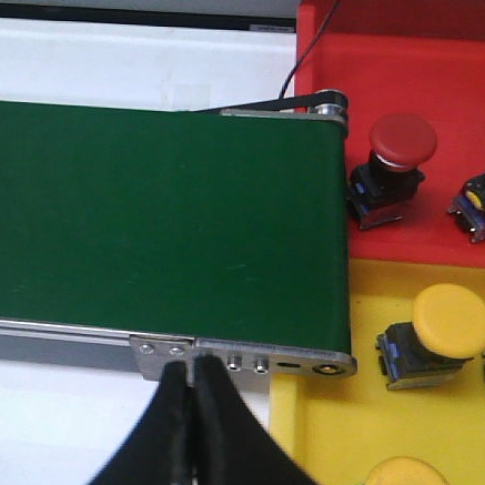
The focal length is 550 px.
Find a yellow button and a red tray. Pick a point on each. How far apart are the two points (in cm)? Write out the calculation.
Yellow button: pixel (452, 321), depth ≈ 26.6 cm
Red tray: pixel (472, 88), depth ≈ 44.6 cm
Difference across the image ≈ 19.5 cm
Depth difference = 44.6 - 26.6 = 18.0 cm
Straight-line distance = √(difference across the image² + depth difference²) = √(19.5² + 18.0²) = 26.5 cm
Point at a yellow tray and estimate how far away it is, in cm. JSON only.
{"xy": [341, 426], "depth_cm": 31.8}
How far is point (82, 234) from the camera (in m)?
0.31
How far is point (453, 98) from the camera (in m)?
0.44
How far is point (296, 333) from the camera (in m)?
0.27
